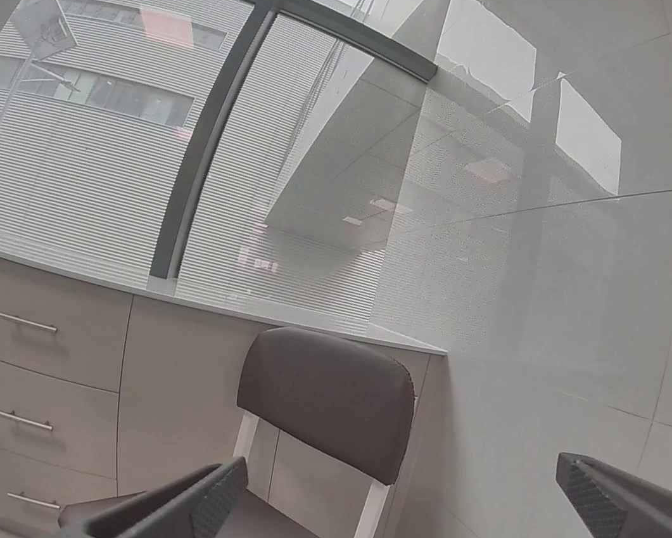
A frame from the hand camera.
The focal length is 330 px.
Q: distance between the point at column 183, row 409 and the point at column 101, row 397? (Unit: mm) Answer: Looks like 191 mm.
Q: distance between the point at column 488, row 202 and the point at column 377, row 173? (Unit: mm) Answer: Looks like 639 mm.
Q: distance between the point at column 410, row 47 and the point at column 512, row 180? (Unit: mm) Answer: Looks like 1159 mm.
distance from camera to the point at column 101, row 397? (Unit: mm) Answer: The point at column 101, row 397 sits about 626 mm away.
Tell me which of the point at column 183, row 409 and the point at column 488, row 202 sits nearer to the lens. Answer: That would be the point at column 183, row 409.
How much distance separates the camera from the point at column 410, row 47? (Unit: mm) Answer: The depth is 1489 mm.
